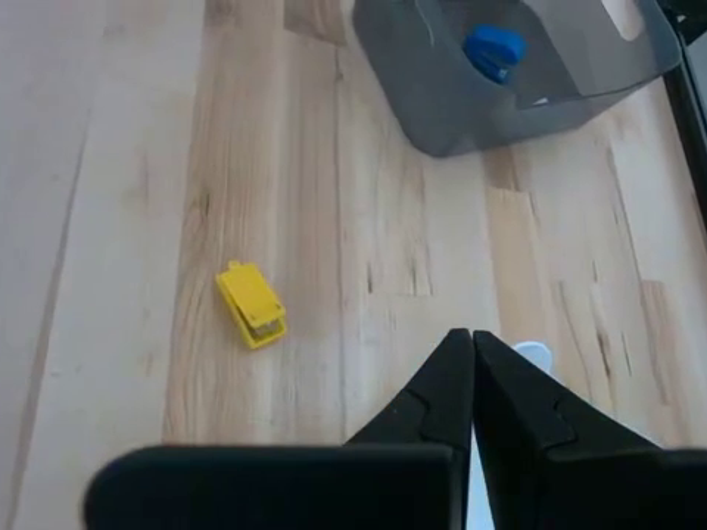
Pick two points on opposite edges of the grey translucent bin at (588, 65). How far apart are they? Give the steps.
True size ≈ 18.7 cm
Edges: (379, 78), (654, 78)
Size in pixels = 654 − 379 = 275 px
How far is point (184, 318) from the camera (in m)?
0.216
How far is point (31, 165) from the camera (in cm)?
20.9
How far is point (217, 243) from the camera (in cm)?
23.2
